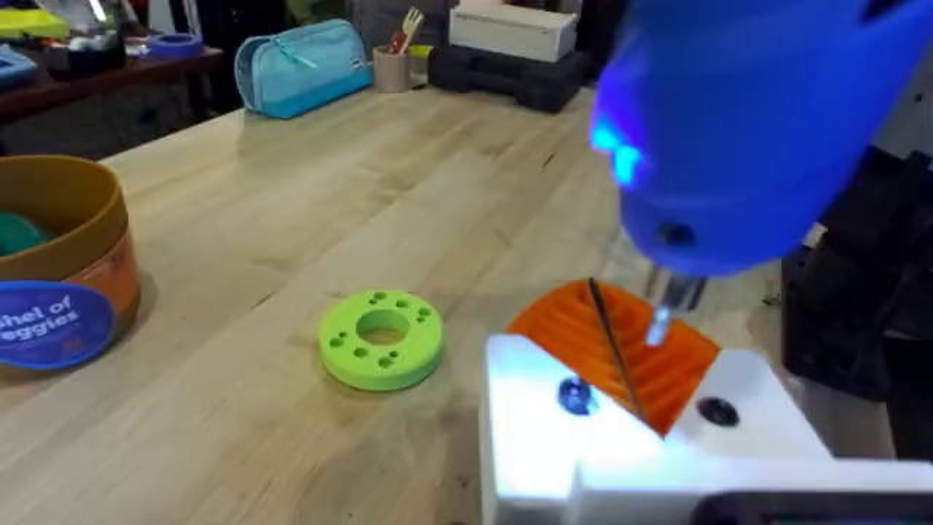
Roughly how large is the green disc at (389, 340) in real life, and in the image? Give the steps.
Real size ≈ 8.5 cm
Edges: (319, 340), (442, 340)
Apparent size = 442 − 319 = 123 px
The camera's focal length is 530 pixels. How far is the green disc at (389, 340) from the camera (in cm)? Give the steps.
Depth = focal length × real size / apparent size = 530 × 8.5 / 123 = 36.6 cm
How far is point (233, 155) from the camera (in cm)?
62.9
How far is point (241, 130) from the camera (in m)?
0.69
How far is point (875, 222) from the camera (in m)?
0.37
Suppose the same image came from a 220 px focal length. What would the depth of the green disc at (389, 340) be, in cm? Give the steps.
Depth = focal length × real size / apparent size = 220 × 8.5 / 123 = 15.2 cm
